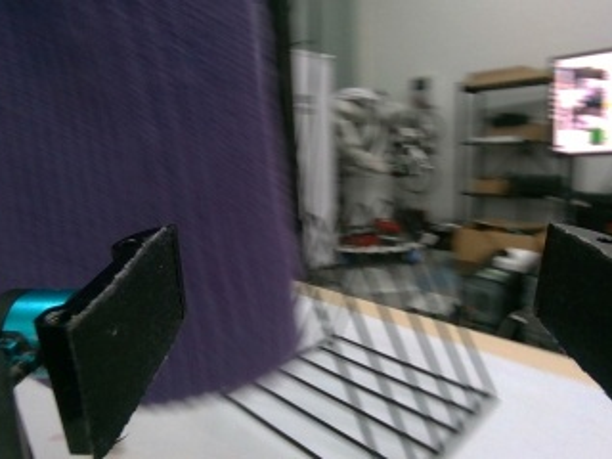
- estimated depth of pixel (415, 349) (meters): 0.46
- deeper of pixel (435, 146) and pixel (519, 20): pixel (435, 146)
- farther target (pixel (23, 324), pixel (387, 217)): pixel (387, 217)
- pixel (329, 41) range from camera (meters): 3.37
- pixel (423, 297) camera distance (meters): 2.18
- distance between pixel (329, 41) and pixel (435, 146) (meters): 1.21
- pixel (387, 217) → pixel (415, 349) length (meters): 2.83
- line length pixel (423, 297) to pixel (23, 324) (meters): 2.24
